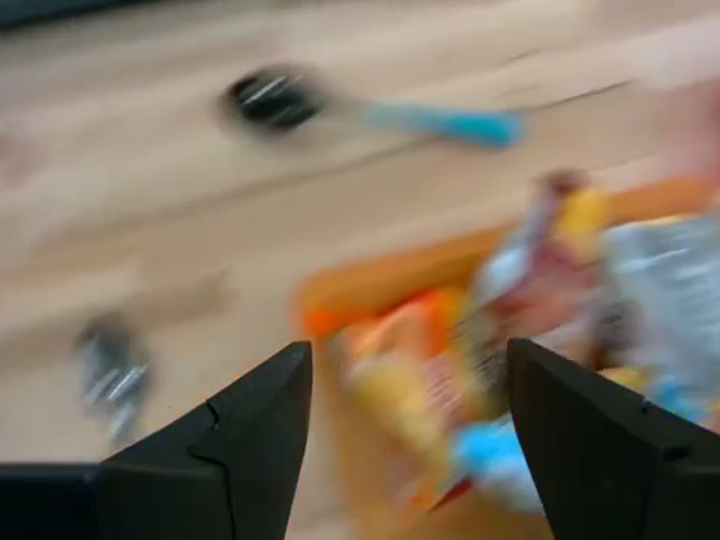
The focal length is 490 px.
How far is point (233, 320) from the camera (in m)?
0.32
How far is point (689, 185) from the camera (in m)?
0.35
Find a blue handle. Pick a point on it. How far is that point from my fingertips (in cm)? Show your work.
Where the fingertips would meet: at (412, 359), depth ≈ 11.0 cm
Blue handle: at (491, 129), depth ≈ 33.4 cm
Forward = object depth − fingertip depth = 33.4 − 11.0 = 22.4 cm
Right of the fingertips ≈ 7.5 cm
Down from the fingertips ≈ -11.9 cm
Straight-line distance = √(forward² + right² + down²) = √(22.4² + 7.5² + (-11.9)²) = 26.5 cm
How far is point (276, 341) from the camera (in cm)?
31.6
